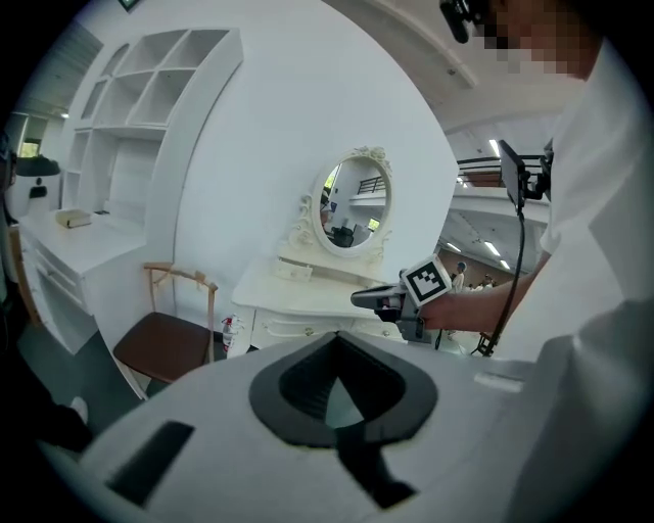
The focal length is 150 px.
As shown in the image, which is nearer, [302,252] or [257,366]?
[257,366]

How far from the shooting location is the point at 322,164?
60.4 cm

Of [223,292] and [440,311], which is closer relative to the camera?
[440,311]

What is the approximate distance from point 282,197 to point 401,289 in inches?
22.71

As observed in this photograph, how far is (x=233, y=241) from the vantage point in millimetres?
622

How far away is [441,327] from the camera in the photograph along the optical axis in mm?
246

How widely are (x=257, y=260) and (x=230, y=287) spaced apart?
0.667ft

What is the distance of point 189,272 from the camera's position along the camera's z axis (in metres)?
0.589

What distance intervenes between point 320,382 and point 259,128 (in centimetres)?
81.6

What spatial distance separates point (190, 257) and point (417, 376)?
86.4 cm

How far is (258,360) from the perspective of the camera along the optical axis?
0.070 m

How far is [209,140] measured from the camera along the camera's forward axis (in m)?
0.433

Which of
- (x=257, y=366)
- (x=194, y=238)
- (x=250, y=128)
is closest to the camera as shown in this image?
(x=257, y=366)

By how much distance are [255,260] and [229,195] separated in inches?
12.28

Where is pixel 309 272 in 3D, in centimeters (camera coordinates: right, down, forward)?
(-9.6, 5.3, 72.5)

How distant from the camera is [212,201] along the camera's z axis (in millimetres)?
549

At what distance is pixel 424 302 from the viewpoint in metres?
0.239

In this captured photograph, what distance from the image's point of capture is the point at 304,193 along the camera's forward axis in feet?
2.061

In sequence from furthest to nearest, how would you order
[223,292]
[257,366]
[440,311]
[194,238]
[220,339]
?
1. [220,339]
2. [223,292]
3. [194,238]
4. [440,311]
5. [257,366]

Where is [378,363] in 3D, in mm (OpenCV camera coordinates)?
(25, 53, 69)

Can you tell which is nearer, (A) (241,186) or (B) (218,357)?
(A) (241,186)

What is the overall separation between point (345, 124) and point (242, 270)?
32.63 inches

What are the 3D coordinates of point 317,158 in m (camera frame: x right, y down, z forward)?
(-0.051, -0.441, 0.591)
